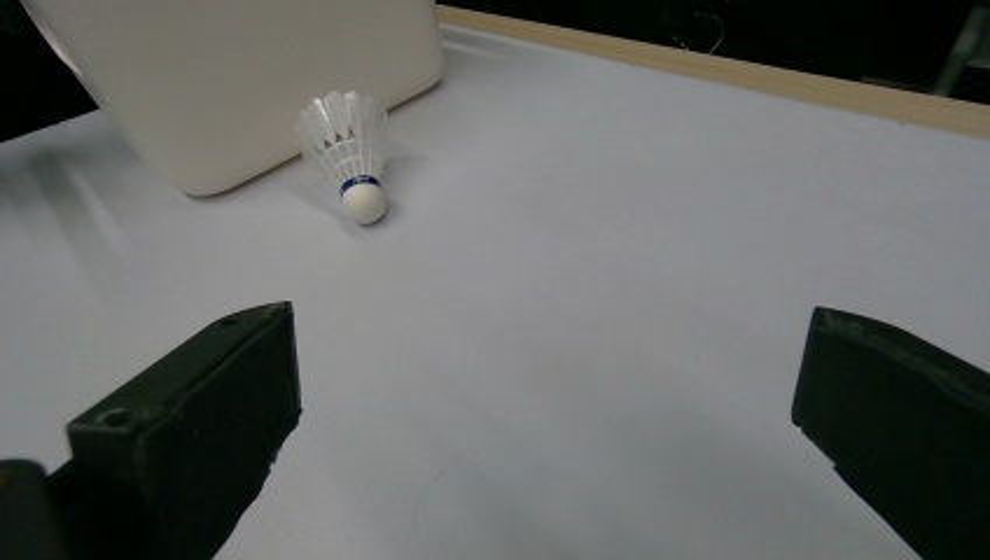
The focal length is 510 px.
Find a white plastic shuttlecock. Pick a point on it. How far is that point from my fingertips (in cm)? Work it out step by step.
Where the fingertips would meet: pixel (534, 309), depth: about 11.2 cm
White plastic shuttlecock: pixel (342, 120), depth: about 31.1 cm
Ahead = object depth - fingertip depth = 31.1 - 11.2 = 19.9 cm
Right of the fingertips: about -10.2 cm
Down from the fingertips: about -10.5 cm
Distance = sqrt(ahead^2 + right^2 + down^2) = sqrt(19.9^2 + (-10.2)^2 + (-10.5)^2) = 24.7 cm
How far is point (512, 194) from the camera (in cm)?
31.5
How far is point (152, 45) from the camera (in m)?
0.286
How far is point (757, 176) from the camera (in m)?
0.296
